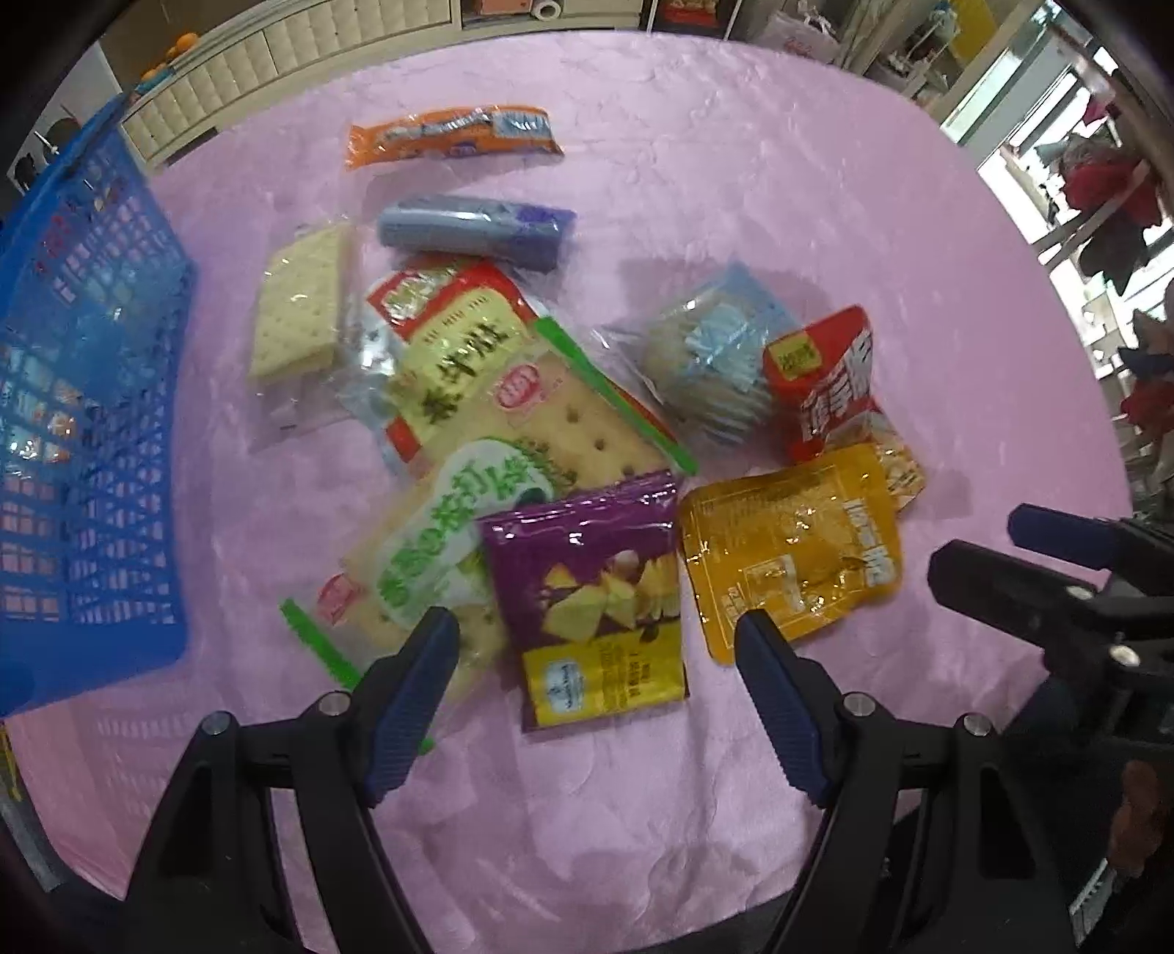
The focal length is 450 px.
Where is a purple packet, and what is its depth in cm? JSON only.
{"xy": [585, 571], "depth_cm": 11.1}
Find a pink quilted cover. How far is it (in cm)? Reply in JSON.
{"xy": [625, 833], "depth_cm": 11.2}
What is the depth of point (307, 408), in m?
0.127
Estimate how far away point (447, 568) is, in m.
0.110
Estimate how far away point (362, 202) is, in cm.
14.6
